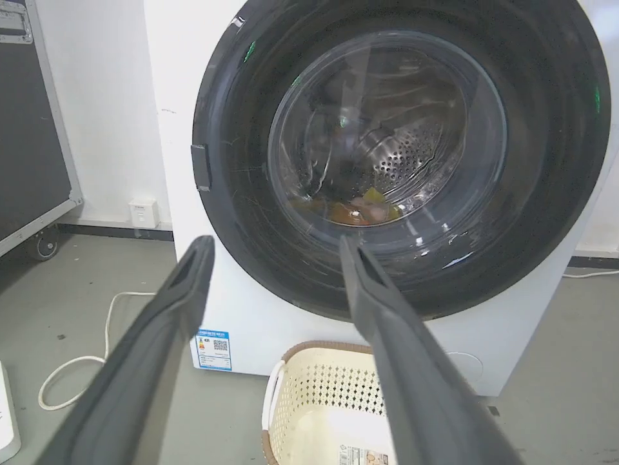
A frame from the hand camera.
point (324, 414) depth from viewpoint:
60.9 centimetres.
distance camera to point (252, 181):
43.9 centimetres.
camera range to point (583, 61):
33.1 centimetres.
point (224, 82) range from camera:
36.9 centimetres.
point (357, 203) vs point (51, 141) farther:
Point (51, 141).
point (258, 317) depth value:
57.0 centimetres.
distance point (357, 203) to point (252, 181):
16.8 centimetres.
